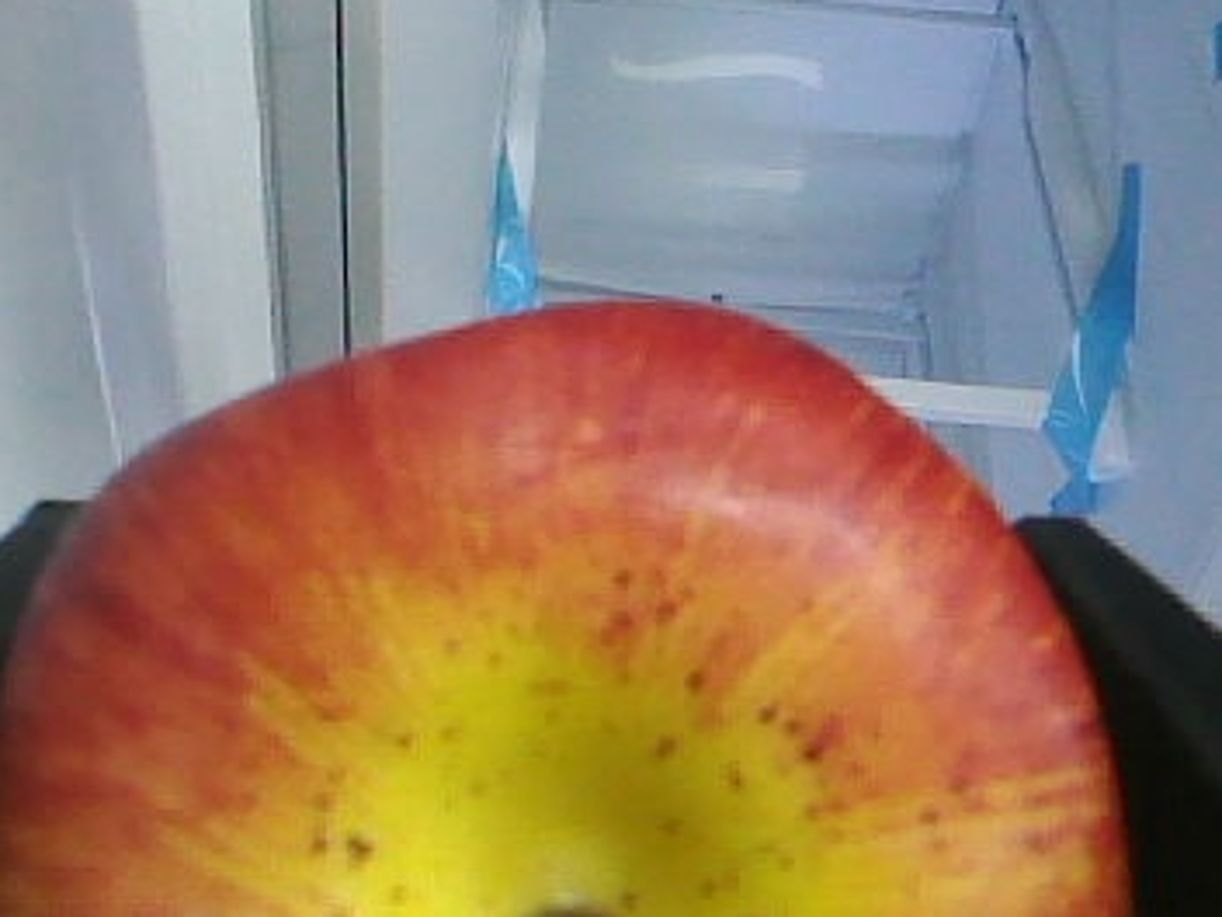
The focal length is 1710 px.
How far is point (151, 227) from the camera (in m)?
0.40
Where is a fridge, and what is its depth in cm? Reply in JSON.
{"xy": [331, 26], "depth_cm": 43.6}
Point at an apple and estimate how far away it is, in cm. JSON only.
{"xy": [546, 696], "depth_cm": 8.6}
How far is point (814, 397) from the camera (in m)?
0.10
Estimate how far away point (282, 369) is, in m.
0.48
